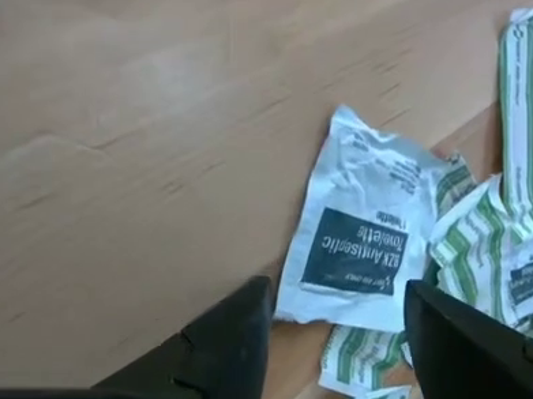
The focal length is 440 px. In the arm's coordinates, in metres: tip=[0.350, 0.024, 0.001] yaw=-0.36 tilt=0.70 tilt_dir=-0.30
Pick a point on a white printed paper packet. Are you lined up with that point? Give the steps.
White printed paper packet: at (381, 180)
Where the gripper would land if it went straight down: (322, 295)
Error right in the image ≈ 0.019 m
Error up in the image ≈ 0.027 m
Image right, in the arm's axes = (cos(yaw), sin(yaw)) = (cos(-0.36), sin(-0.36)) = (0.936, -0.352)
Image up, in the arm's axes = (-sin(yaw), cos(yaw)) = (0.352, 0.936)
Move = error right * image right + error up * image up = 0.019 * (0.936, -0.352) + 0.027 * (0.352, 0.936) = (0.027, 0.019) m
Target = tip + move = (0.350, 0.024) + (0.027, 0.019) = (0.377, 0.043) m
Distance to move = sqrt(0.027^2 + 0.019^2) = 0.033 m
Lined up (within 0.02 m)? 0.033 >= 0.02, so no
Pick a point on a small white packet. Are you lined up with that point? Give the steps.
Small white packet: at (363, 350)
Where the gripper would land if it went straight down: (322, 295)
Error right in the image ≈ 0.018 m
Error up in the image ≈ -0.025 m
Image right, in the arm's axes = (cos(yaw), sin(yaw)) = (cos(-0.36), sin(-0.36)) = (0.936, -0.352)
Image up, in the arm's axes = (-sin(yaw), cos(yaw)) = (0.352, 0.936)
Move = error right * image right + error up * image up = 0.018 * (0.936, -0.352) + (-0.025) * (0.352, 0.936) = (0.008, -0.030) m
Target = tip + move = (0.350, 0.024) + (0.008, -0.030) = (0.358, -0.006) m
Distance to move = sqrt(0.008^2 + (-0.030)^2) = 0.031 m
Lined up (within 0.02 m)? 0.031 >= 0.02, so no
